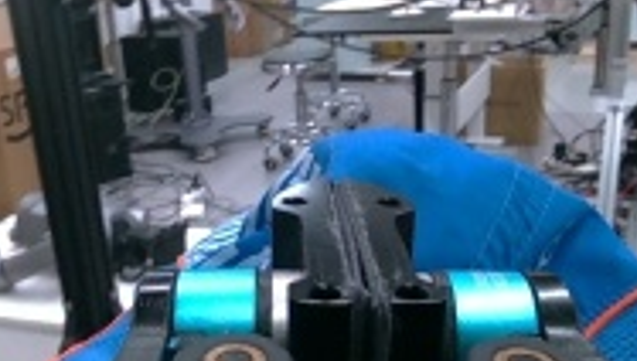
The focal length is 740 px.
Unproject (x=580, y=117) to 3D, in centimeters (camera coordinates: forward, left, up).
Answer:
(348.0, -119.0, 28.5)

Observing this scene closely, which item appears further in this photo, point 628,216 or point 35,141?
point 628,216

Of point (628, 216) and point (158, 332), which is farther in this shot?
point (628, 216)

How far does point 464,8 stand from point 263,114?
85.06 inches

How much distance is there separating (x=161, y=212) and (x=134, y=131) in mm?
1364

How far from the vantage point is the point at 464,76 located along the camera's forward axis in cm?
308.2

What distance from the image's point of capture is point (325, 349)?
3.45 inches

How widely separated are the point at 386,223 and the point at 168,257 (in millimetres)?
2158

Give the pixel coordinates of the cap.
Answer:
(499, 226)

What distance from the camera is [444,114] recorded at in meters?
2.609

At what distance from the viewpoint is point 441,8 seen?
89.88 inches

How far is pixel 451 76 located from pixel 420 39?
0.571 m

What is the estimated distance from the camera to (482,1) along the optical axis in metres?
1.970

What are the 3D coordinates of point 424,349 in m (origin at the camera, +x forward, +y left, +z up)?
(0.088, -0.012, -0.020)

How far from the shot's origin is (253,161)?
342.5 cm

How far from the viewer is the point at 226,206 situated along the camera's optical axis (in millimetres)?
2874

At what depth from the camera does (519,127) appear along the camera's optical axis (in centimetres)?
345.6

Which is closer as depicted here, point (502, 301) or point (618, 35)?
point (502, 301)
